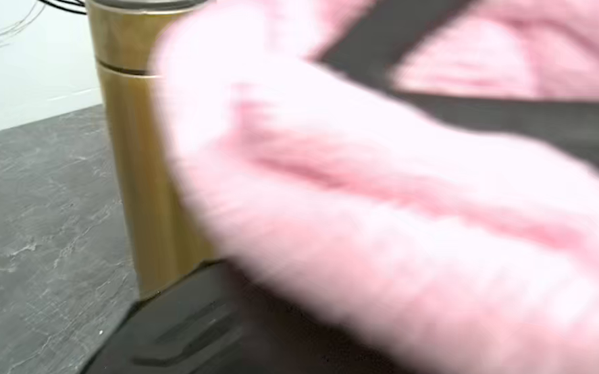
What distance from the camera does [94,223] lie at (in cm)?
42.4

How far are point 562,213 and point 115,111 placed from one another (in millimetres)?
231

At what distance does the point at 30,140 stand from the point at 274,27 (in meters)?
0.550

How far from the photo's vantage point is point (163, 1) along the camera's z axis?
0.215 meters

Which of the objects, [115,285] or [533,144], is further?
[115,285]

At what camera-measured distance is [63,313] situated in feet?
1.124

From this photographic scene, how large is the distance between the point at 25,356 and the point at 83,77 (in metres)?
0.415

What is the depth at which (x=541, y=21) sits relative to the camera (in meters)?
0.067

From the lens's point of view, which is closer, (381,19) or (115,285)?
(381,19)

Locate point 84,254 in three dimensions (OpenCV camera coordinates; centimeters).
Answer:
(-18.5, 5.3, 39.2)

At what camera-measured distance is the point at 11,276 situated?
0.368 meters

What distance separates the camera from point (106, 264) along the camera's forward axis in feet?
1.259

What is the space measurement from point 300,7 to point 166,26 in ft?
0.501

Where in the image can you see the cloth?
[430, 252]

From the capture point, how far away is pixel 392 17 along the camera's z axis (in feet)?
0.228

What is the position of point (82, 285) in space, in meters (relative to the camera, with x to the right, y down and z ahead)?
(-0.173, 0.073, 0.365)

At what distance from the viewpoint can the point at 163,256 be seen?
0.284 m
